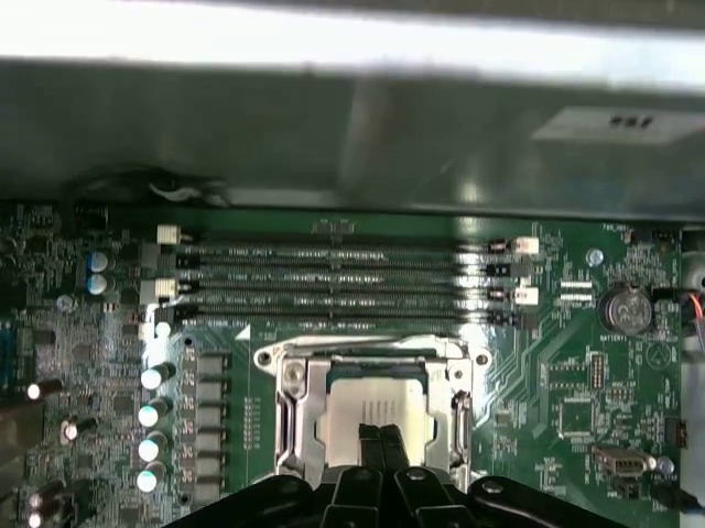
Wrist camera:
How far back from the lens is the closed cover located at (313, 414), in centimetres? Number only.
17.9
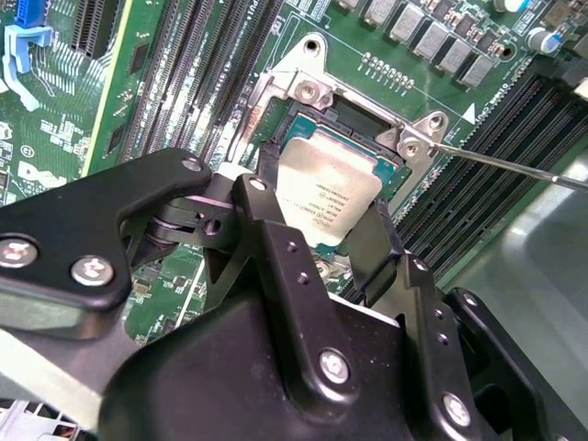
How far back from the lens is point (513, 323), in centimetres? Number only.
15.1
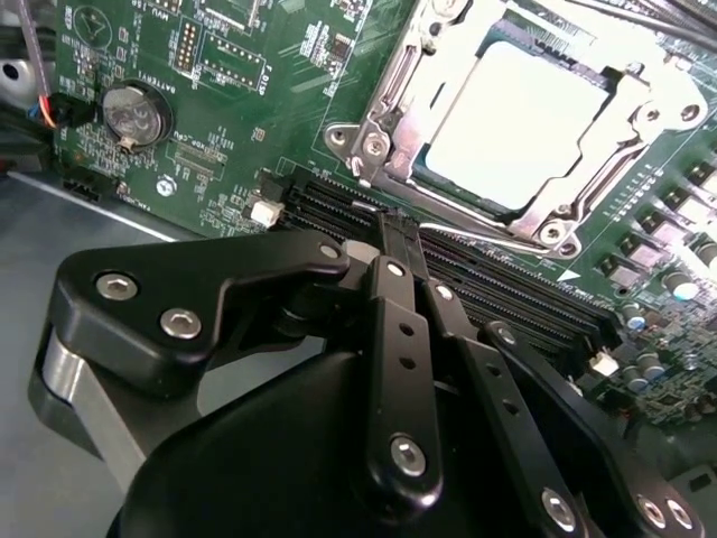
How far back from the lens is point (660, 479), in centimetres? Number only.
8.6
